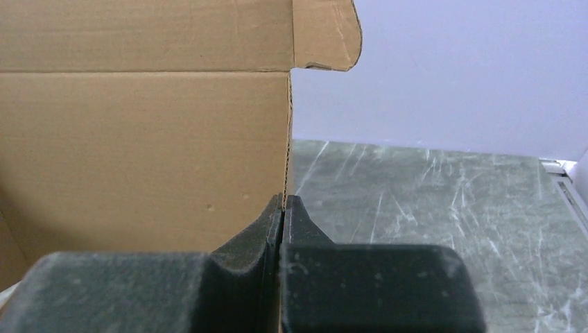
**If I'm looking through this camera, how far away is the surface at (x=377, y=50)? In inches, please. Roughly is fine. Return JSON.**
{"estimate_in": 16}

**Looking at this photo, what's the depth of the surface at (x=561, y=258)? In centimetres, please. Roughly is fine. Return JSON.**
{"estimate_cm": 34}

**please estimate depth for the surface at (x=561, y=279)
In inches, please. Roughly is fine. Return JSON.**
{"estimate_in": 13}

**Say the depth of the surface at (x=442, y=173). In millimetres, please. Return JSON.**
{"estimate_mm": 442}

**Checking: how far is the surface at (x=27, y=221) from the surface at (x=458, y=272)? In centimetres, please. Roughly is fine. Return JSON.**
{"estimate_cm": 31}

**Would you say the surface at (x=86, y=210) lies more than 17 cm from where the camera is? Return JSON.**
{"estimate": true}

